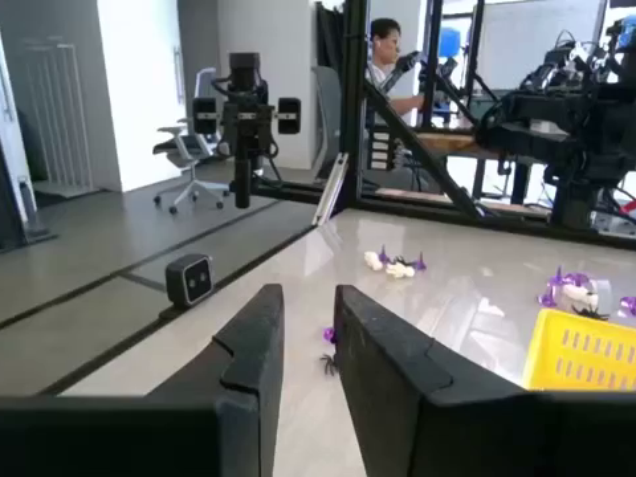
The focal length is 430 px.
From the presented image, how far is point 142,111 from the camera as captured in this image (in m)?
3.605

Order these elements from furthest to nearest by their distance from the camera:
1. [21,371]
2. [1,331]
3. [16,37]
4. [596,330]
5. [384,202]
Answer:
1. [16,37]
2. [1,331]
3. [21,371]
4. [384,202]
5. [596,330]

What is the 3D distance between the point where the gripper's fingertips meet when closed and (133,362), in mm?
318

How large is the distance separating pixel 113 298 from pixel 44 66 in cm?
246.9

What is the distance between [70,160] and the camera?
3.550m

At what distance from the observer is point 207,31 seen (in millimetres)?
3976

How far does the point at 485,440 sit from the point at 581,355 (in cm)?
37.2

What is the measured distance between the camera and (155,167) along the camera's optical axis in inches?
153.10

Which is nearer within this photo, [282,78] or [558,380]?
[558,380]

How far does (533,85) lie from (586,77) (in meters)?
0.138

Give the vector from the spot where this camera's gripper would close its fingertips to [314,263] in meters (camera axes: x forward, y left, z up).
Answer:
(0.490, 0.006, -0.016)

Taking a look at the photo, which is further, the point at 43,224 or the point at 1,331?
the point at 43,224

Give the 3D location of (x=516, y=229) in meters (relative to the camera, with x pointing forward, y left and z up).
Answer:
(0.741, -0.324, 0.014)

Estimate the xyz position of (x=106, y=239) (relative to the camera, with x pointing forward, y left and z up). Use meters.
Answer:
(2.709, 1.388, -0.004)

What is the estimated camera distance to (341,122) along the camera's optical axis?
2.648 feet

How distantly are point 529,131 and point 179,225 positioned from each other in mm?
2566

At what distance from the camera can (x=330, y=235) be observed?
2.326ft

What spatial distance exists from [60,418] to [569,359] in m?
0.408

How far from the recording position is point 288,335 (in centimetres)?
42.3

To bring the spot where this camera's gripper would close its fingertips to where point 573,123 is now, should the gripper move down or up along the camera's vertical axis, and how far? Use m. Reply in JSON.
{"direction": "up", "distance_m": 0.184}

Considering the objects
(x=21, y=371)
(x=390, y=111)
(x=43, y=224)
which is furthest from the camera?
(x=43, y=224)

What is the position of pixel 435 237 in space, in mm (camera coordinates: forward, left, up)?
(712, -186, 1)

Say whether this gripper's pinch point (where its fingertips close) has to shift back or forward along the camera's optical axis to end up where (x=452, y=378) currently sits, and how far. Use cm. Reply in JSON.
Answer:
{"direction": "back", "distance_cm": 4.4}

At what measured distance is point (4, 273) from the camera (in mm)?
2194

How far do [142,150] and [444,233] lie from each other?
3537 millimetres

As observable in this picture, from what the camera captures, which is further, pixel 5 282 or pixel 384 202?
pixel 5 282

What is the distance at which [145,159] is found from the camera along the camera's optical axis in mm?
3748
